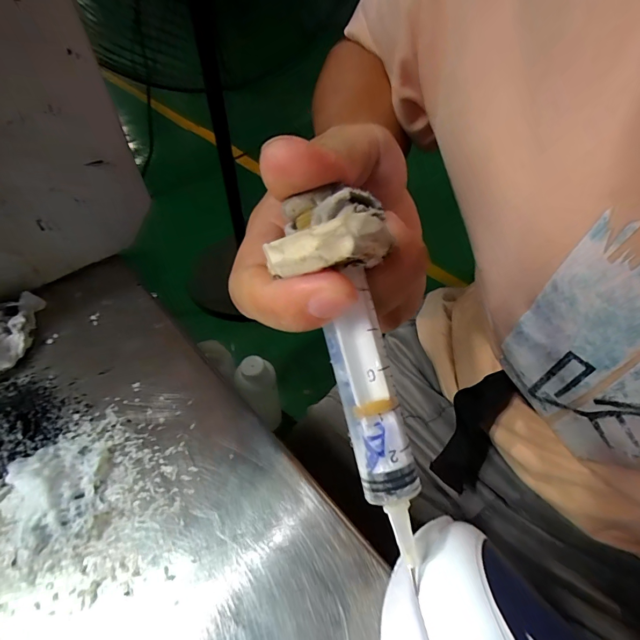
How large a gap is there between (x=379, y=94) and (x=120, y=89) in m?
1.994

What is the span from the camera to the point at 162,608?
0.575 ft

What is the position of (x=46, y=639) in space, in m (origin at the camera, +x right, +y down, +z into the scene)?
(-0.120, 0.141, 0.170)

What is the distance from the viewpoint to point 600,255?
0.157 m

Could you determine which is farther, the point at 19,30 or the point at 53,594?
the point at 19,30

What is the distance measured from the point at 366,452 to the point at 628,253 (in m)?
0.129

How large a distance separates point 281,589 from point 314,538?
2.7 cm

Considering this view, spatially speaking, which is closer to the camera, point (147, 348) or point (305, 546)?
point (305, 546)

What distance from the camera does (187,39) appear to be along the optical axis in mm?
716

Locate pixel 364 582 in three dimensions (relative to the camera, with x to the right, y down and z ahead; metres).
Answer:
(0.021, 0.125, 0.184)

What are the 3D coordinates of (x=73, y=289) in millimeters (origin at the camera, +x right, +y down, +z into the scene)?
(-194, -24, 304)

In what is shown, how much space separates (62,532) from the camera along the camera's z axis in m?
0.192

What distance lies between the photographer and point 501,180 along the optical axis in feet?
0.648

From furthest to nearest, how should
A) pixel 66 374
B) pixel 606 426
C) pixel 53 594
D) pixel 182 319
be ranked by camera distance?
pixel 182 319 > pixel 66 374 > pixel 606 426 > pixel 53 594

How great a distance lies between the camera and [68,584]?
181mm

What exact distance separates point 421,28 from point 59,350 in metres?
0.306

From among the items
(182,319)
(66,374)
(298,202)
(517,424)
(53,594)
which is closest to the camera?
(298,202)

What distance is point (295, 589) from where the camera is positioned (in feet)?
0.602

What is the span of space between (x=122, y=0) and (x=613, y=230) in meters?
0.769

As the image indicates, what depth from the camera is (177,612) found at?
6.86 inches

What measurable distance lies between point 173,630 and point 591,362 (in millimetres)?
226

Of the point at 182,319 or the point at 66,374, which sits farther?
the point at 182,319

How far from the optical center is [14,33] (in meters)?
0.208
